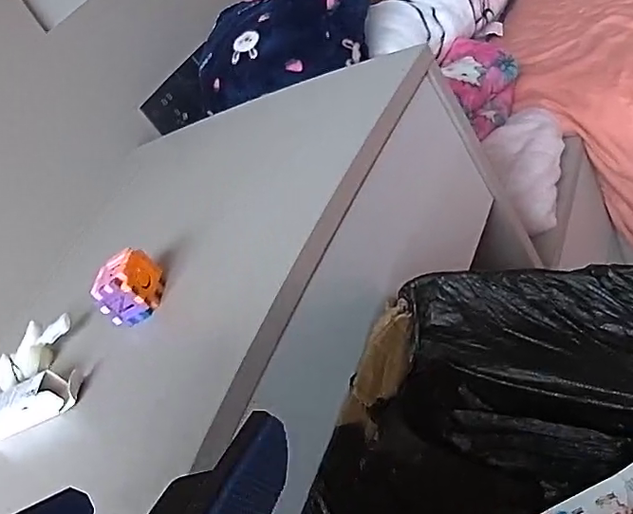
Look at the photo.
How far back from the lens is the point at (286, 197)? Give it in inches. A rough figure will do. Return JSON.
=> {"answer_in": 16}
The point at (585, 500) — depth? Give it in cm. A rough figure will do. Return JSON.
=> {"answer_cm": 38}
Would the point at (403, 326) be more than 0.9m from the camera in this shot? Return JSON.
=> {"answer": false}
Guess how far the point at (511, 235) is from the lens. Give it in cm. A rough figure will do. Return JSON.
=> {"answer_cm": 58}
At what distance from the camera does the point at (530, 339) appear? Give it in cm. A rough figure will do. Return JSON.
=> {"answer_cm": 37}
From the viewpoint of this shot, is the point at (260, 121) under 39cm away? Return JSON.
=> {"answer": false}
